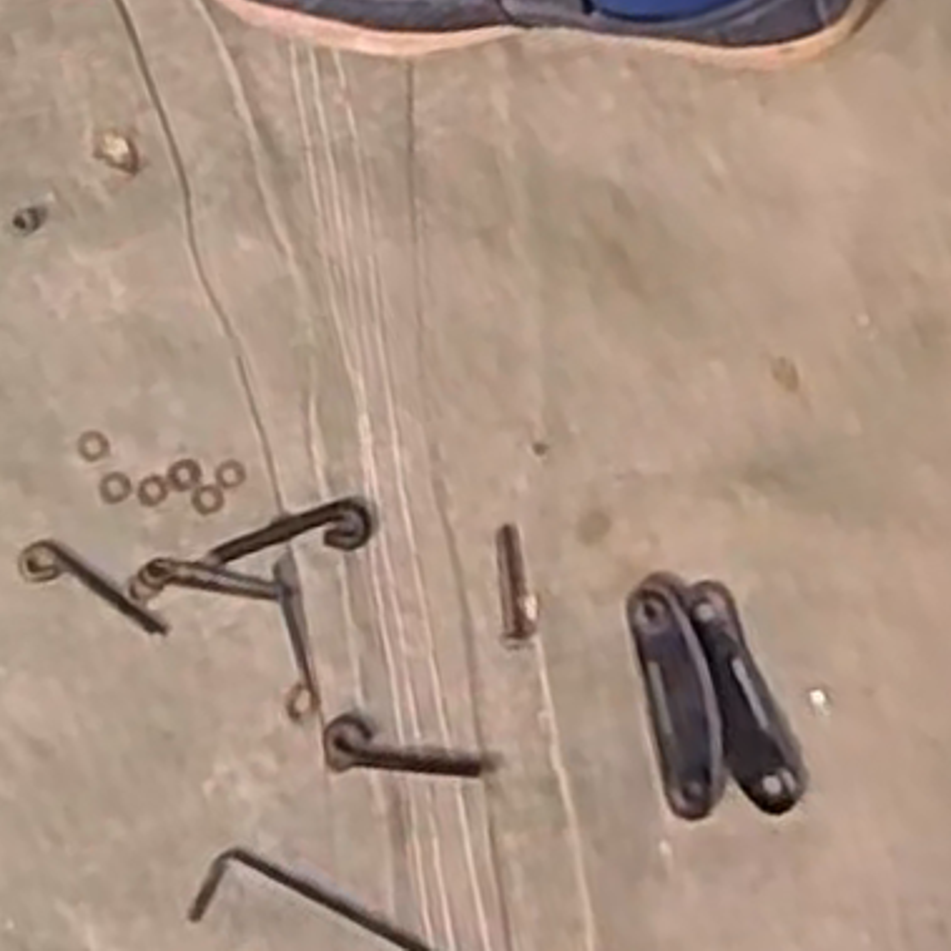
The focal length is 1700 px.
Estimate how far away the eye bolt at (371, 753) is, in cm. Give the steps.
Edges: (323, 752), (495, 760)
Physical size ≈ 6.6 cm
Size in the image = √((495 − 323)² + (760 − 752)²) = 172 px
Depth = focal length × physical size ÷ size in the image = 1700 × 6.6 ÷ 172 = 65.2 cm
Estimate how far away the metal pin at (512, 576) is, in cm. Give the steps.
Edges: (509, 523), (519, 643)
Physical size ≈ 4.7 cm
Size in the image = √((519 − 509)² + (643 − 523)²) = 120 px
Depth = focal length × physical size ÷ size in the image = 1700 × 4.7 ÷ 120 = 66.6 cm
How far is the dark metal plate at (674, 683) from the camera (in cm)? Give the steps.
Edges: (653, 573), (705, 818)
Physical size ≈ 9.6 cm
Size in the image = √((705 − 653)² + (818 − 573)²) = 250 px
Depth = focal length × physical size ÷ size in the image = 1700 × 9.6 ÷ 250 = 65.3 cm
